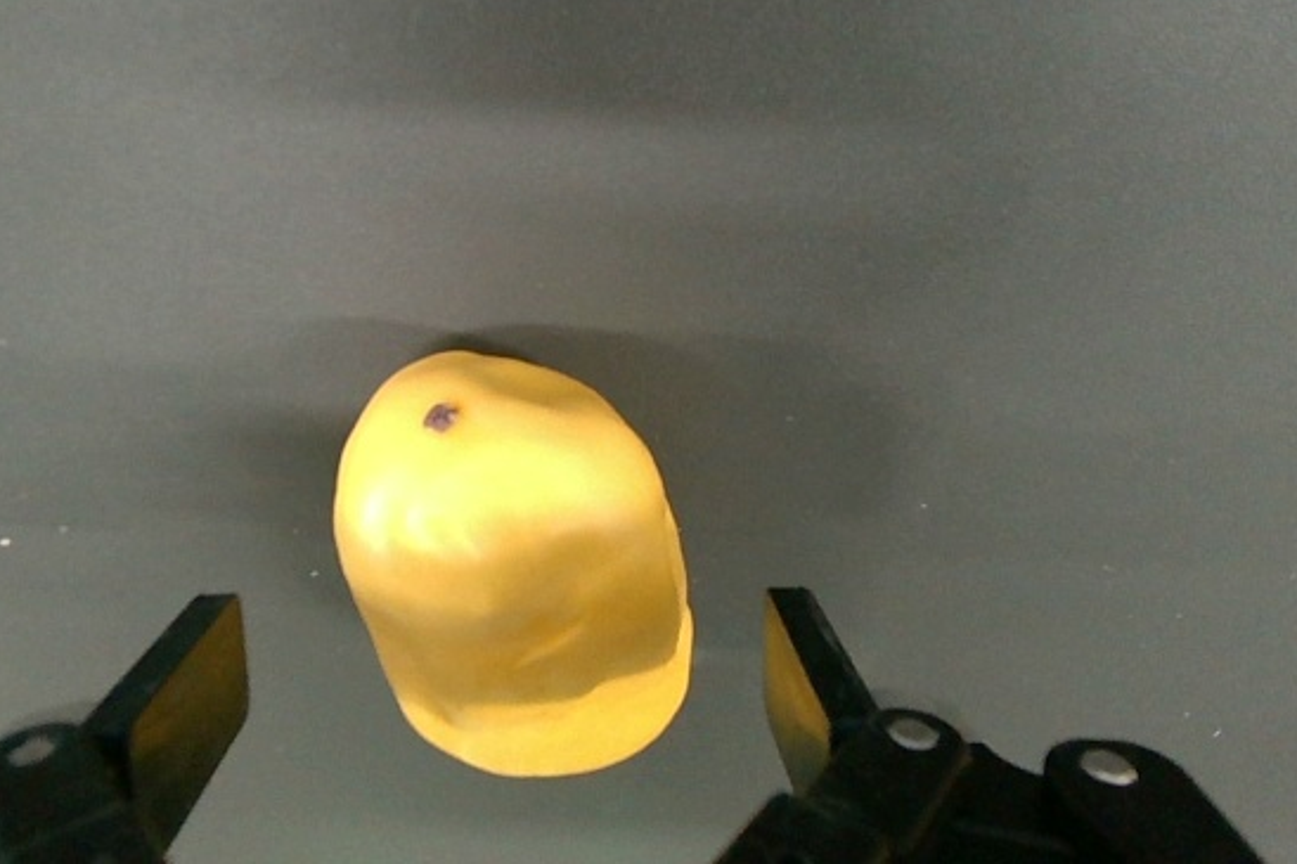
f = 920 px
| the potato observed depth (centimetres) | 14.0 |
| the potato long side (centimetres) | 8.0 |
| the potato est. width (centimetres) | 5.4 |
